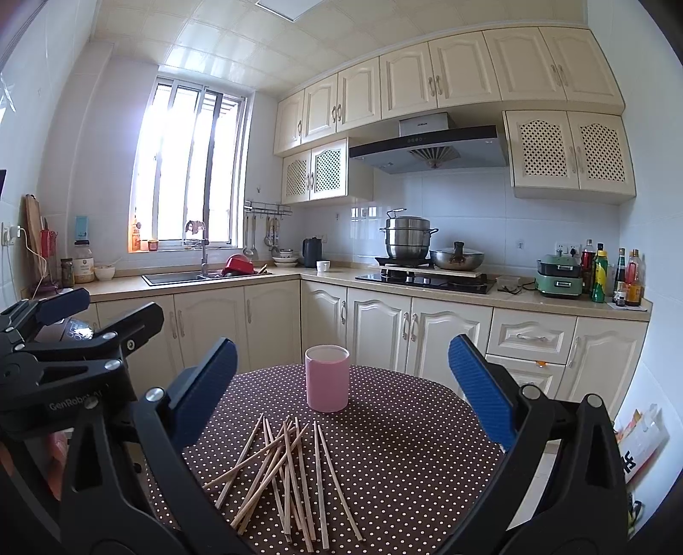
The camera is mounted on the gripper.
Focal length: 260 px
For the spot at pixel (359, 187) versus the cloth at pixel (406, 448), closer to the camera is the cloth at pixel (406, 448).
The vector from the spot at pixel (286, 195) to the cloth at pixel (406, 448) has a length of 2.2 m.
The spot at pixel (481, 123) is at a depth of 1.3 m.
